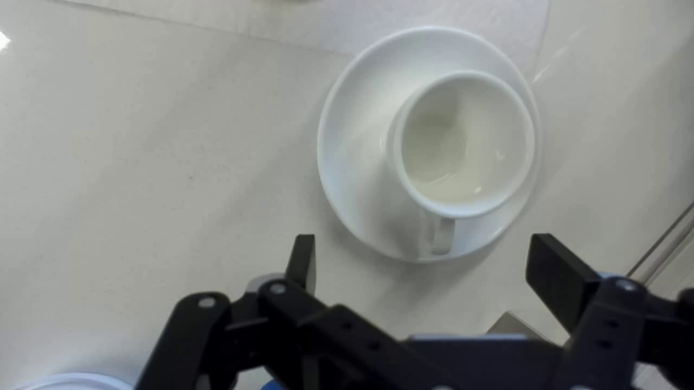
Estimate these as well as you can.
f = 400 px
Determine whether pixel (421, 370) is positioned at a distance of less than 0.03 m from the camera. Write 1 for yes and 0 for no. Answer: 0
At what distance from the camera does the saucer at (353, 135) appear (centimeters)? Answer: It's roughly 20.5 cm from the lens.
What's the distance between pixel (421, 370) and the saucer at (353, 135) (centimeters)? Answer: roughly 14.5 cm
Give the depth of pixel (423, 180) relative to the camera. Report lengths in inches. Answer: I'd estimate 8.6 in.
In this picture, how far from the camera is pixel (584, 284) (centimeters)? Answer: The depth is 12.5 cm.
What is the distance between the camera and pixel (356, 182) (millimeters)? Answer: It's roughly 207 mm from the lens.
